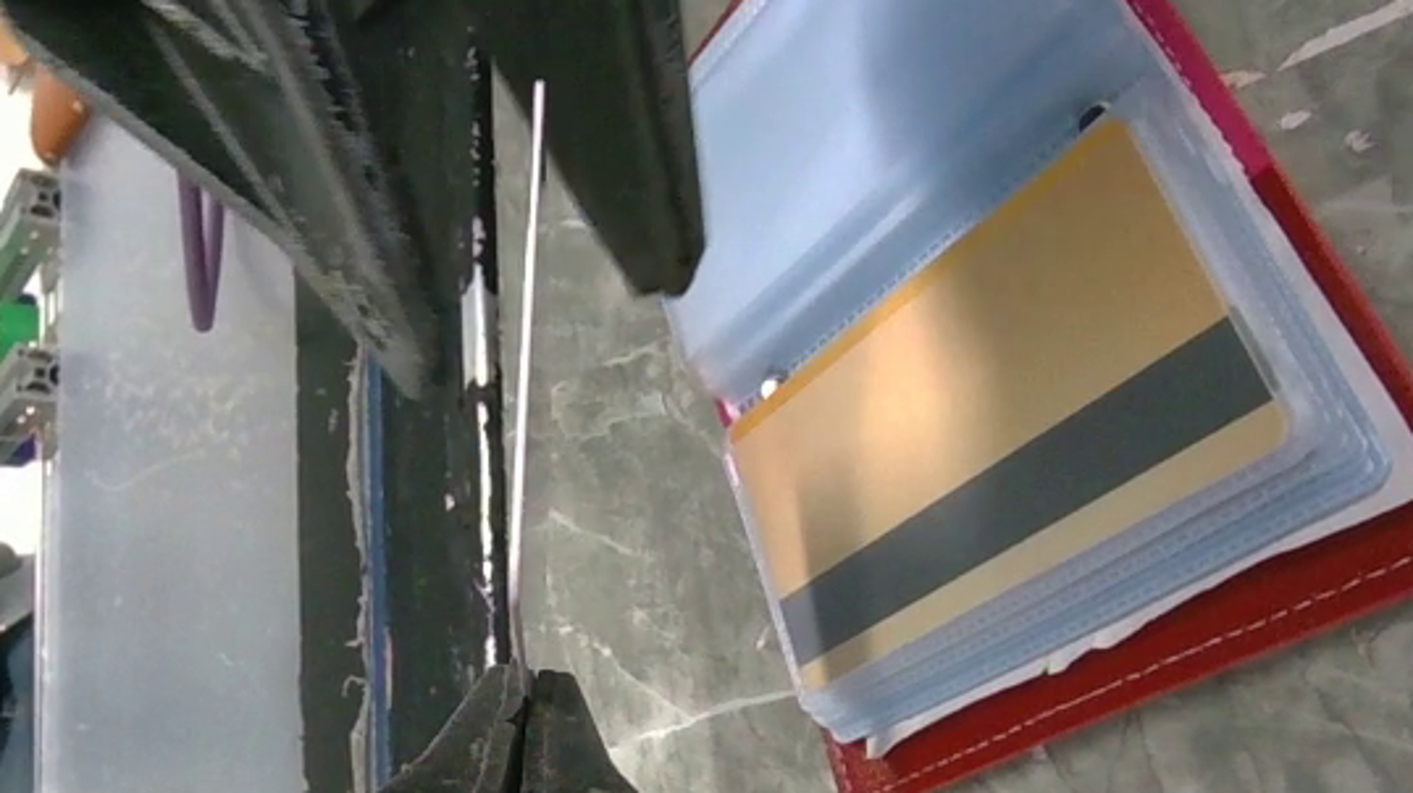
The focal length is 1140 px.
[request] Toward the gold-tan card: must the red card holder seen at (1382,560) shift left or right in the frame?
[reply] left
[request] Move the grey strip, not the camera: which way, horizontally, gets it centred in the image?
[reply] left
